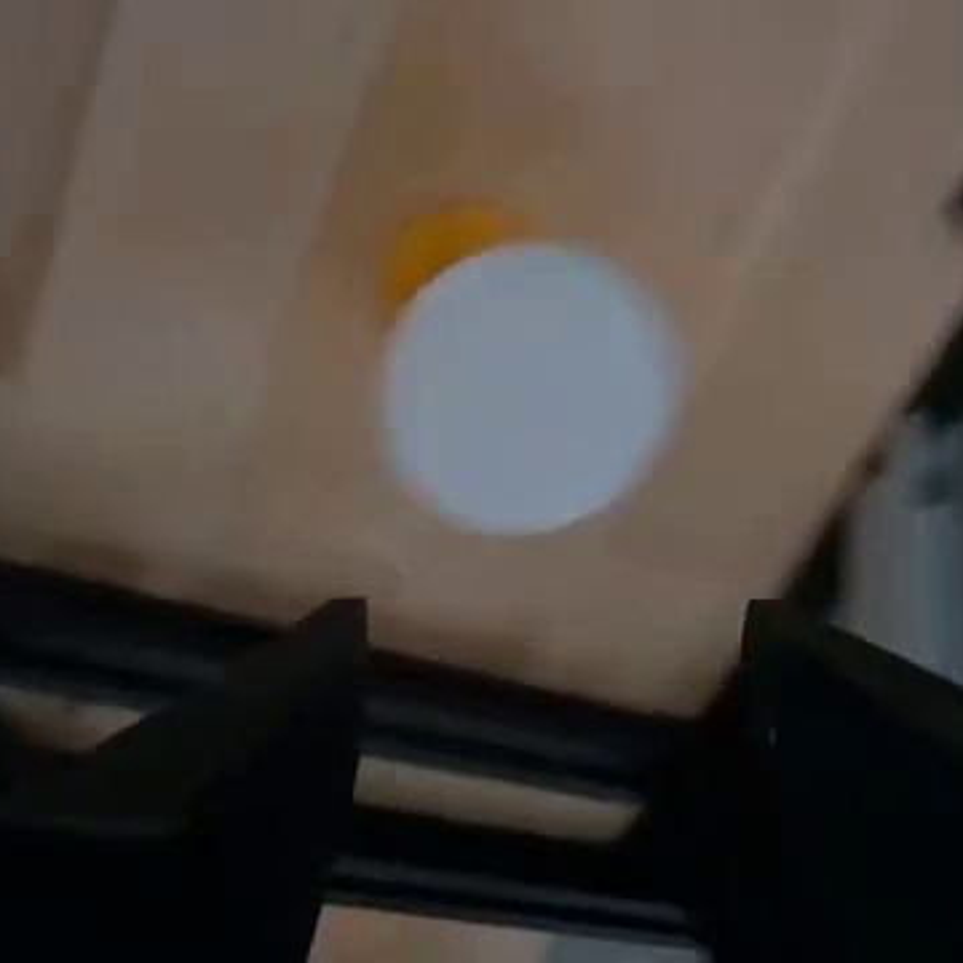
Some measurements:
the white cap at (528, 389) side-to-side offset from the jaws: Left: 0.004m
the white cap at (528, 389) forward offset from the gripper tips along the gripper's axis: 0.030m
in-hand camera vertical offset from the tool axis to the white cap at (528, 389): Up: 0.025m
